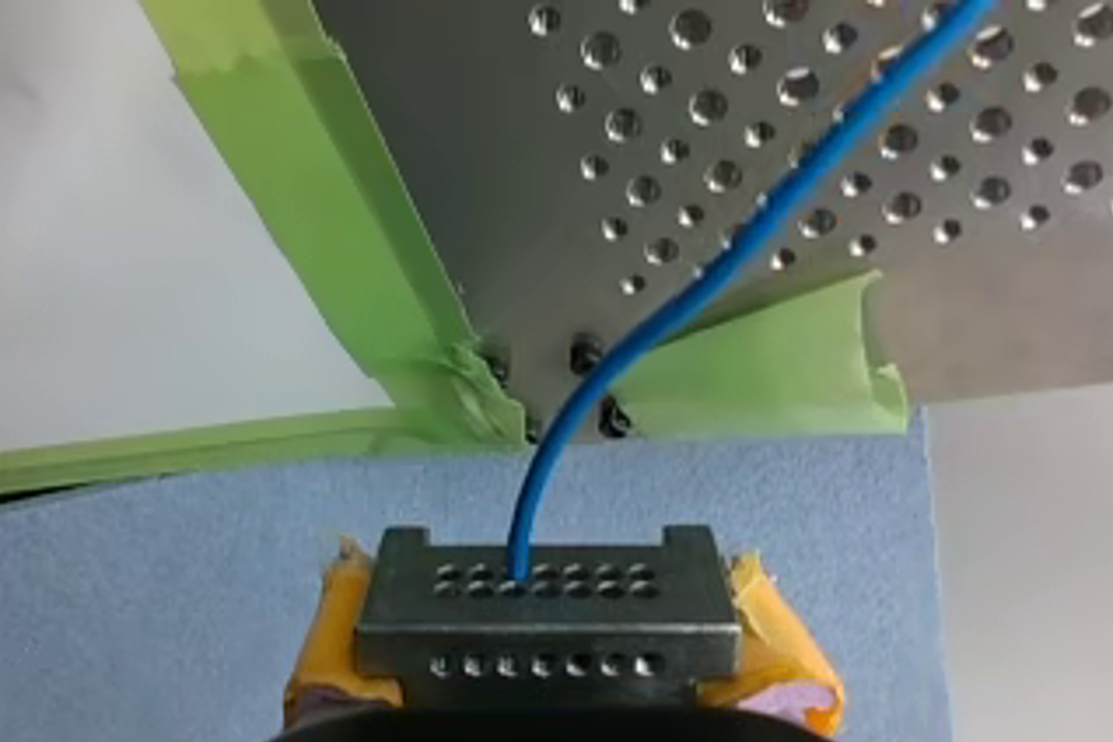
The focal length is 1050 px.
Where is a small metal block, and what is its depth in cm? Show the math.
Position in the image: (607, 631)
Opposite edges: (361, 619), (732, 614)
Size in the image = √((732 − 361)² + (619 − 614)²) = 371 px
Real size ≈ 3.8 cm
Distance from the camera = focal length × real size / size in the image = 1050 × 3.8 / 371 = 10.8 cm
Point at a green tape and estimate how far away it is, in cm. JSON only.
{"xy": [764, 376], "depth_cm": 29.6}
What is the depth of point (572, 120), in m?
0.252
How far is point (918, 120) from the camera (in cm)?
24.1
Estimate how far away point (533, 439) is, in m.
0.347
